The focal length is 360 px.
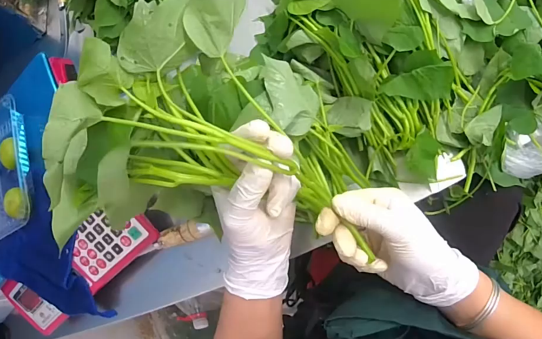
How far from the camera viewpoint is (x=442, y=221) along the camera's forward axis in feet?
1.320

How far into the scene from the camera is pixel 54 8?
0.576m

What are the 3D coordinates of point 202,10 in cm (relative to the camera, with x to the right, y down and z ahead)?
(-4.8, -10.5, 22.4)

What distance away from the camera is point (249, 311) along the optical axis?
0.979ft

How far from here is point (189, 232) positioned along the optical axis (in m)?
0.421

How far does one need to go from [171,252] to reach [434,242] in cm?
32.1

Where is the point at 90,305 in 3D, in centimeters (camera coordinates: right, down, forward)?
(-25.6, 19.0, 43.7)

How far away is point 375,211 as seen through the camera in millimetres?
260

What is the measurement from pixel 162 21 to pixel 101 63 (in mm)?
49

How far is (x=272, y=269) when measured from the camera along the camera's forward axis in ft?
0.964

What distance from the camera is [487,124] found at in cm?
34.4

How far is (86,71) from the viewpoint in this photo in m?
0.179

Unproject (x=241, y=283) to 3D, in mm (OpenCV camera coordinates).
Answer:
(-26, 95, 292)

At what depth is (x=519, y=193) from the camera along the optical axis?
1.251ft

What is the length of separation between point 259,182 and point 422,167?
22.4 centimetres

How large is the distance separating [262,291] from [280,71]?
19.7 cm
